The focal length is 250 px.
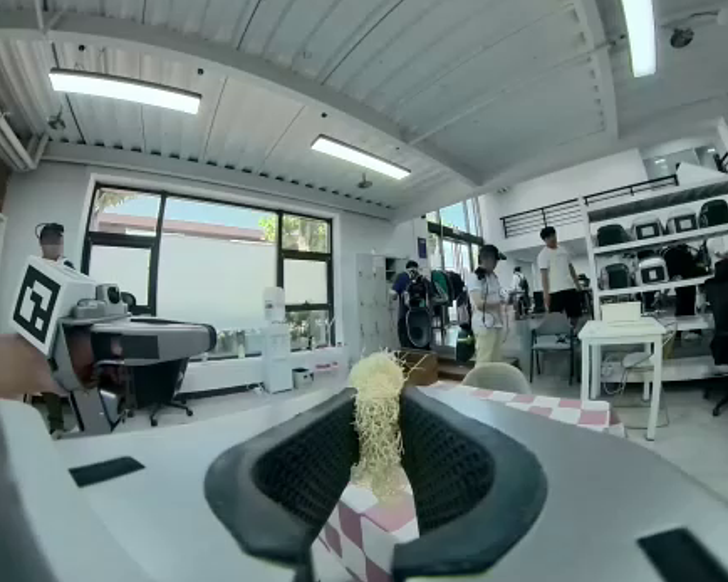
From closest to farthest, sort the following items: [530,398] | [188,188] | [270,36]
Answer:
[530,398] → [270,36] → [188,188]

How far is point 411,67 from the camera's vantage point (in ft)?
5.055

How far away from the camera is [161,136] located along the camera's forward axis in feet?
6.905

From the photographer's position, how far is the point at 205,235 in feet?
10.542

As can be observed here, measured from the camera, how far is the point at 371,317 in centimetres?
394.6

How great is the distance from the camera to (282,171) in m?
3.220

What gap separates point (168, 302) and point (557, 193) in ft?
29.919

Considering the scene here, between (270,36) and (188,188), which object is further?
(188,188)

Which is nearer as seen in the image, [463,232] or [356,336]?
[356,336]

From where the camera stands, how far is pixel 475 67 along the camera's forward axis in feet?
4.809

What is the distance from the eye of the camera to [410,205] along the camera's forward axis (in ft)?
14.496

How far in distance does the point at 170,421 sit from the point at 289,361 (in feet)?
5.085

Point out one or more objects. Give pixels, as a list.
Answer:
- sponge (378, 416)

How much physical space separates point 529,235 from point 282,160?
21.676 ft

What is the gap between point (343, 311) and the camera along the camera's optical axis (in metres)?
4.185

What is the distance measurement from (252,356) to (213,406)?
966 mm

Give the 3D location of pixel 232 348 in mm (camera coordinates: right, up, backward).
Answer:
(-1833, -817, -3360)

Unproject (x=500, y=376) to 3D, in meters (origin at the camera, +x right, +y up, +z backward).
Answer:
(0.603, -0.396, -1.030)
